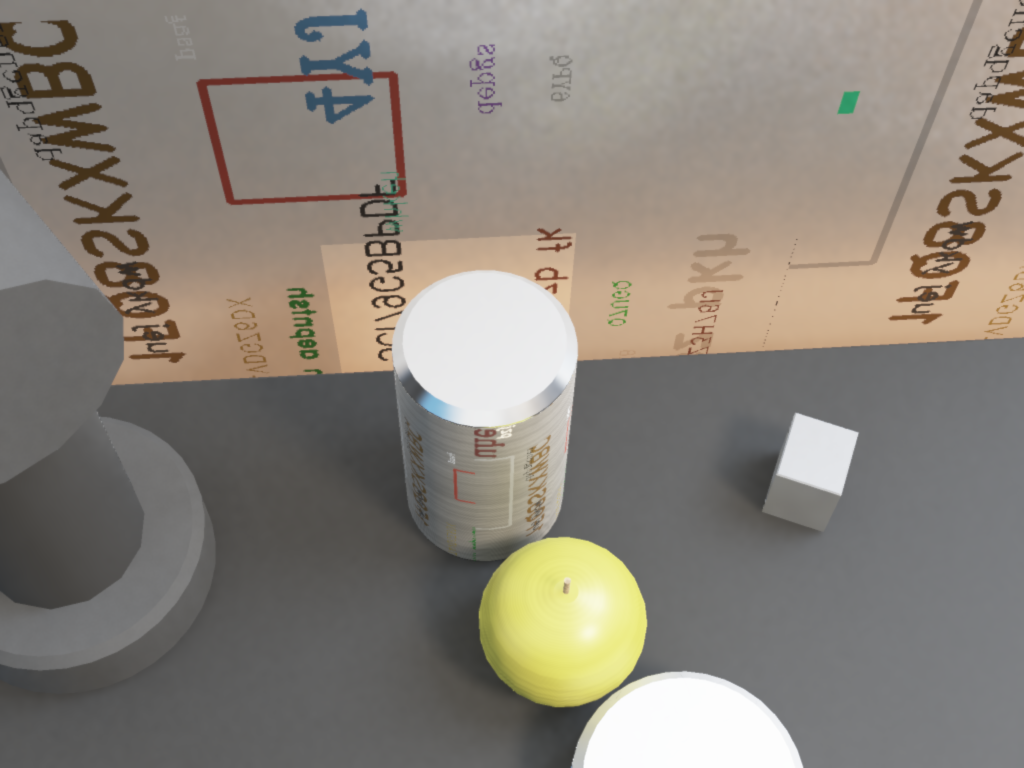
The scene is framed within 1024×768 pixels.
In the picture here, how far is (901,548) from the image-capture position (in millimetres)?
592

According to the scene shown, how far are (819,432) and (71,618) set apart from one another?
1.000 ft

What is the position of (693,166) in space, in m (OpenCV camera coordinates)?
(0.076, -0.092, 0.593)

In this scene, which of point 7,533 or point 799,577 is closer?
point 7,533

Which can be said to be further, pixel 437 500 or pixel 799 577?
pixel 799 577

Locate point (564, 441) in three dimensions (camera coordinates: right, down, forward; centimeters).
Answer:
(2.0, 2.2, 53.4)

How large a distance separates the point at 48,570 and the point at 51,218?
6.41 inches

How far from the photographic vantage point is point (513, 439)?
19.48 inches

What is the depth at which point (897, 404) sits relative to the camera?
2.061 ft

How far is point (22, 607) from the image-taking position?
535 millimetres

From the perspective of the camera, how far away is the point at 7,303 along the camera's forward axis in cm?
37.1

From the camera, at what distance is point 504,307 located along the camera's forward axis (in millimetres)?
504

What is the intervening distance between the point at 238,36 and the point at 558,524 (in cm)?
23.6

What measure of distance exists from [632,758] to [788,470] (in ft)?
0.45

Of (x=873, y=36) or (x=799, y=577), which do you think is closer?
(x=873, y=36)

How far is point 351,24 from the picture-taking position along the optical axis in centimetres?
51.0

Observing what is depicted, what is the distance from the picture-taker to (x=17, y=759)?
1.773 feet
